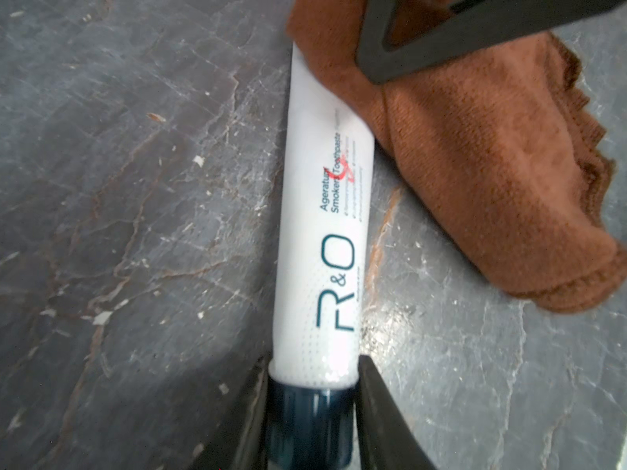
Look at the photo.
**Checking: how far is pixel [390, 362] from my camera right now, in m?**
0.113 meters.

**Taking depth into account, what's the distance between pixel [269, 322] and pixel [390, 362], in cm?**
5.4 centimeters.

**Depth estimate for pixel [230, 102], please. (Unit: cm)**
12.1 centimeters.

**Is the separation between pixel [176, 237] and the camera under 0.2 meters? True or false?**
True.

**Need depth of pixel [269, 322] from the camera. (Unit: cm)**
10.4 centimeters.

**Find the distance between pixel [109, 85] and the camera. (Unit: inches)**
4.3 inches.

